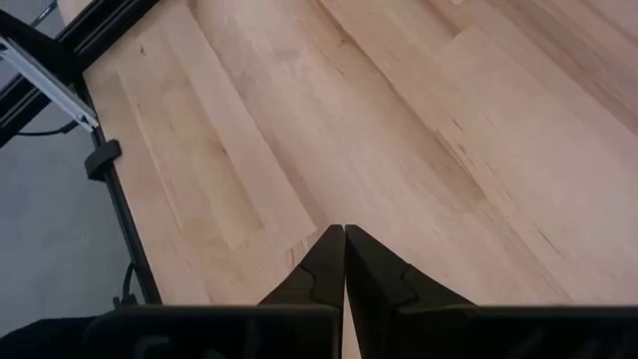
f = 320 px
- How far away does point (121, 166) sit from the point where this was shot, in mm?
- 420 millimeters
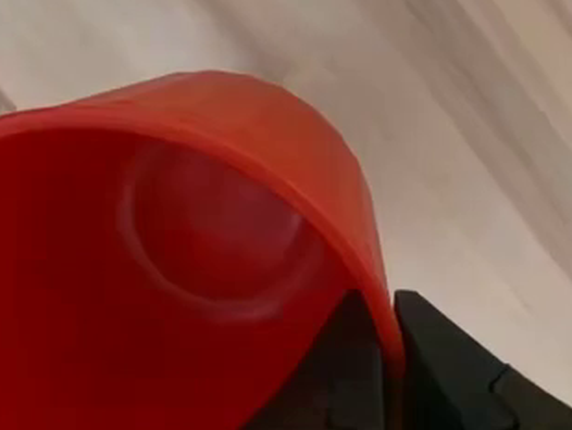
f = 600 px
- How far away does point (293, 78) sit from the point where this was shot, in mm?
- 208 millimeters
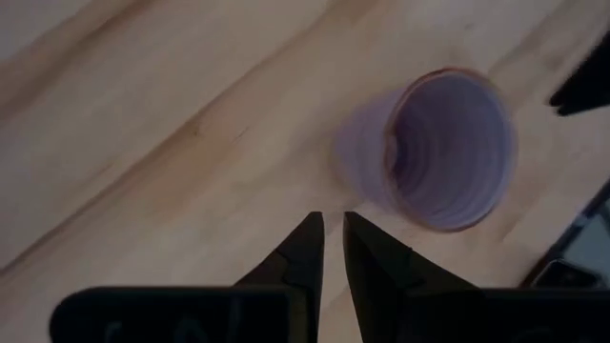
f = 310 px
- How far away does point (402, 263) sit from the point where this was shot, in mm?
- 67 millimeters
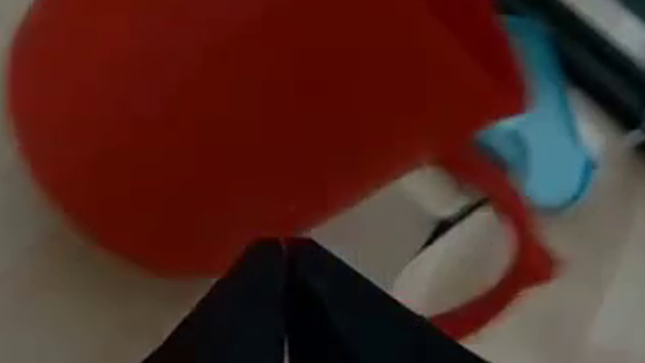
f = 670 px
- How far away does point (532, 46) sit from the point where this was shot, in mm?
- 561 millimeters
